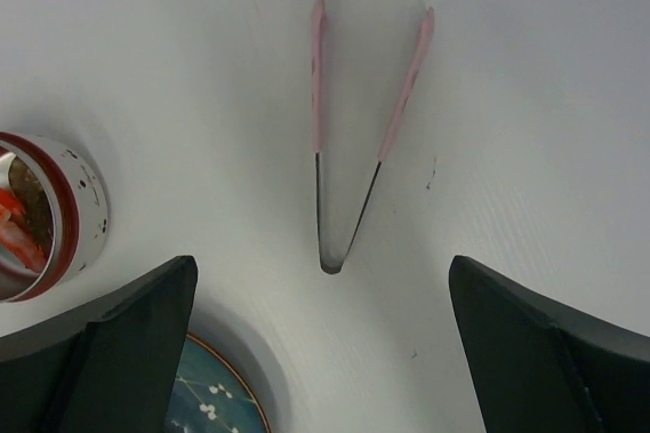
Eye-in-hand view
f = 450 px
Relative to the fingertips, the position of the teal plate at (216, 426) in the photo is lower.
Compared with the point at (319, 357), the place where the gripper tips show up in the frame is higher.
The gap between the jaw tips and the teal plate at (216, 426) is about 9.8 in.
